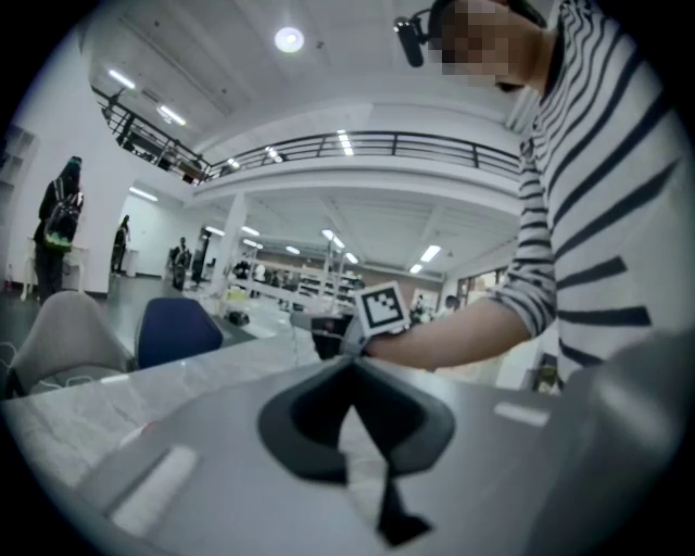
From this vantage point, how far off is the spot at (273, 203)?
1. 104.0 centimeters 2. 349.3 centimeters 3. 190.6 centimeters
2.
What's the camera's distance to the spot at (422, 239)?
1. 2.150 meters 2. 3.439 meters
2.
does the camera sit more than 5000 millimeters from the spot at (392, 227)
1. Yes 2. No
2.
